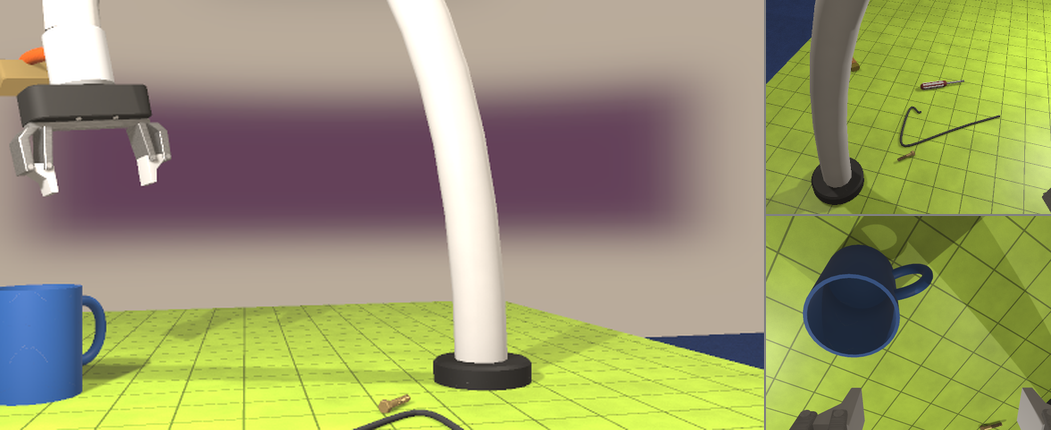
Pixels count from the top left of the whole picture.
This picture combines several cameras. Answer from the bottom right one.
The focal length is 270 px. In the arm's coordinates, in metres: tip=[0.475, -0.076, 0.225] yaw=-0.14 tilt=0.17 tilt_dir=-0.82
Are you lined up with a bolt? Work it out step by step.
Bolt: pixel (990, 426)
Where the gripper would land: (910, 285)
Error right in the picture ≈ 0.124 m
Error up in the picture ≈ -0.247 m
Picture right, in the arm's axes = (cos(yaw), sin(yaw)) = (cos(-0.14), sin(-0.14)) = (0.990, -0.140)
Picture up, in the arm's axes = (-sin(yaw), cos(yaw)) = (0.140, 0.990)
Move = error right * picture right + error up * picture up = 0.124 * (0.990, -0.140) + (-0.247) * (0.140, 0.990) = (0.088, -0.262) m
Target = tip + move = (0.475, -0.076) + (0.088, -0.262) = (0.563, -0.338) m
Distance to move = sqrt(0.088^2 + (-0.262)^2) = 0.276 m
Lined up (within 0.02 m)? 0.276 >= 0.02, so no
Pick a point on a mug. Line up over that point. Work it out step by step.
Mug: pixel (859, 303)
Where the gripper would land: (910, 285)
Error right in the picture ≈ -0.059 m
Error up in the picture ≈ -0.016 m
Picture right, in the arm's axes = (cos(yaw), sin(yaw)) = (cos(-0.14), sin(-0.14)) = (0.990, -0.140)
Picture up, in the arm's axes = (-sin(yaw), cos(yaw)) = (0.140, 0.990)
Move = error right * picture right + error up * picture up = -0.059 * (0.990, -0.140) + (-0.016) * (0.140, 0.990) = (-0.061, -0.008) m
Target = tip + move = (0.475, -0.076) + (-0.061, -0.008) = (0.414, -0.084) m
Distance to move = sqrt((-0.061)^2 + (-0.008)^2) = 0.062 m
Already lined up (within 0.02 m)? 0.062 >= 0.02, so no
